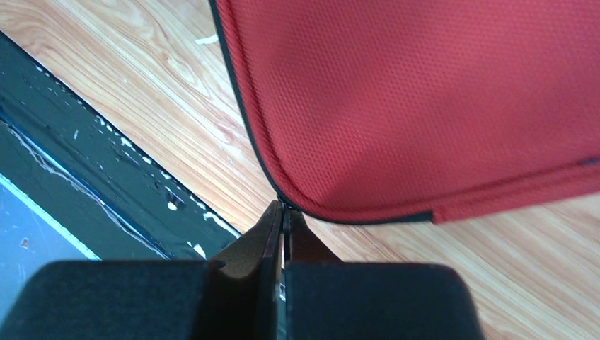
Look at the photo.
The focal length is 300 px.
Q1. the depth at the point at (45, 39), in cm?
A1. 24.2 cm

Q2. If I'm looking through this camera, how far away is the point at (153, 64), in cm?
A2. 22.3 cm

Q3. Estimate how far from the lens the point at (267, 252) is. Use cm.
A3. 8.4 cm

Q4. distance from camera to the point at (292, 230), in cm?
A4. 10.3 cm

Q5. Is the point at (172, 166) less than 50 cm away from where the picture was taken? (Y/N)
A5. Y

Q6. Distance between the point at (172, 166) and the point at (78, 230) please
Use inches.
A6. 5.0 in

